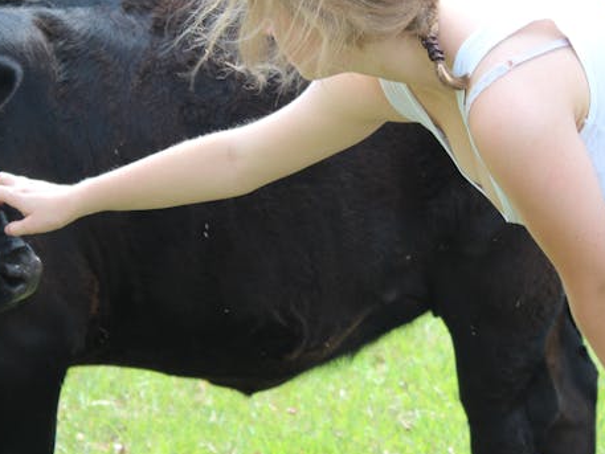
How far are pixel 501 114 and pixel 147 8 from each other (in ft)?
7.18

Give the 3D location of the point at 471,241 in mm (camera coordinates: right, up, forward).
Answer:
(545, -47, 4578)

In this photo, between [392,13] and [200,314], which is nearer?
[392,13]

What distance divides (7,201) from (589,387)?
8.48 ft

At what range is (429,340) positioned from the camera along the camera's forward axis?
7668mm

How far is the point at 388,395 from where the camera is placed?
6774mm

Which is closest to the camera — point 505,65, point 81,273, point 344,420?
point 505,65

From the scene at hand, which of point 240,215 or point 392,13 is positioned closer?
point 392,13

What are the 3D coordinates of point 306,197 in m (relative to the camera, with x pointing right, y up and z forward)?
(0.01, 0.09, 4.50)

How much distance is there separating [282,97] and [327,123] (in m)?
1.14

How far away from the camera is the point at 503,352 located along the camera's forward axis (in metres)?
4.70

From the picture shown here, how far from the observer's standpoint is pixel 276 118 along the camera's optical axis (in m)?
3.46

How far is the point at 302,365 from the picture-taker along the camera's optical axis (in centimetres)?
469

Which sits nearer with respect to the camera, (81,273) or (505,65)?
(505,65)

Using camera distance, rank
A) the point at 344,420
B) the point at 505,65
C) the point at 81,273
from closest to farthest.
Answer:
the point at 505,65, the point at 81,273, the point at 344,420

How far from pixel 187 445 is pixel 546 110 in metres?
3.59

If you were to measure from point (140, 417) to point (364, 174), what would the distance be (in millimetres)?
2205

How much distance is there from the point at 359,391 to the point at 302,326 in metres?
2.35

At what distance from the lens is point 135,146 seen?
14.4ft

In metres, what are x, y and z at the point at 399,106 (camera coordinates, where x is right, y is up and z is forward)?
(0.22, 0.28, 3.24)

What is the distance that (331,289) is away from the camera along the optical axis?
4.54 meters

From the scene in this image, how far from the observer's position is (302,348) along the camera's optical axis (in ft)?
15.1

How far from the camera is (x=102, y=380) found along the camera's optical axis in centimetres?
673
